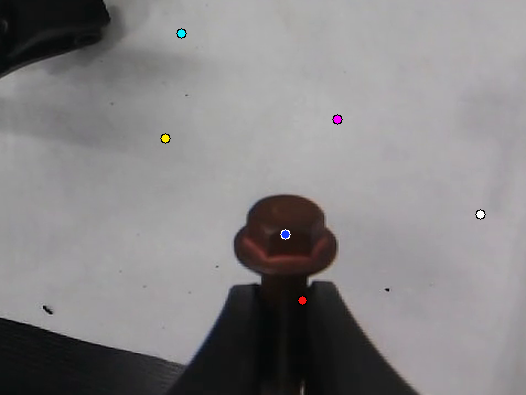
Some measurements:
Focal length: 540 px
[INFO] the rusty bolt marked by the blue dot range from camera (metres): 0.093
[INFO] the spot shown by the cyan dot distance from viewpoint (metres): 0.334
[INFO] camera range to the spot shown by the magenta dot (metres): 0.309
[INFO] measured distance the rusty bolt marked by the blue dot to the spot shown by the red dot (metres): 0.016
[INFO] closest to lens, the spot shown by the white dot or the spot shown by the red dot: spot shown by the red dot
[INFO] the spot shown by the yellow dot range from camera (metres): 0.340
